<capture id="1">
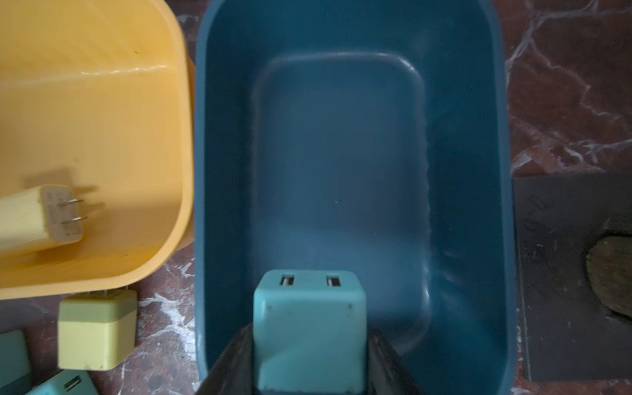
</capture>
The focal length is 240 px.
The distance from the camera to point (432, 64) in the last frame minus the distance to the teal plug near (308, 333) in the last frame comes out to 10 centimeters.
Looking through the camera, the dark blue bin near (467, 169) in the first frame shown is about 15 centimeters away.
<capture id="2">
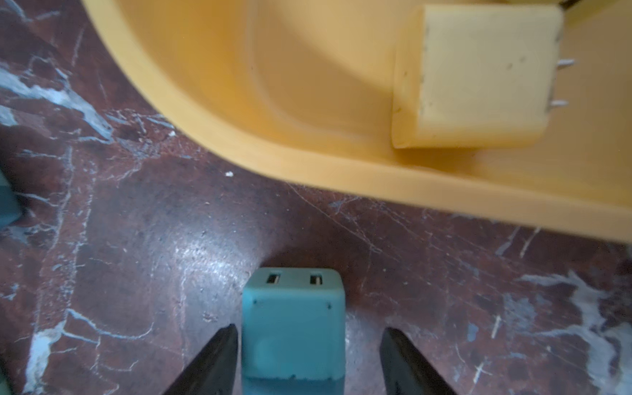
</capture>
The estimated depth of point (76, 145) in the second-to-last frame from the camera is 19 centimeters.
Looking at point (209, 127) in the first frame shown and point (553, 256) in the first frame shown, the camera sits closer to point (209, 127) in the first frame shown.
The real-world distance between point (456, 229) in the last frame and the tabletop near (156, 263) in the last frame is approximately 14 centimeters.
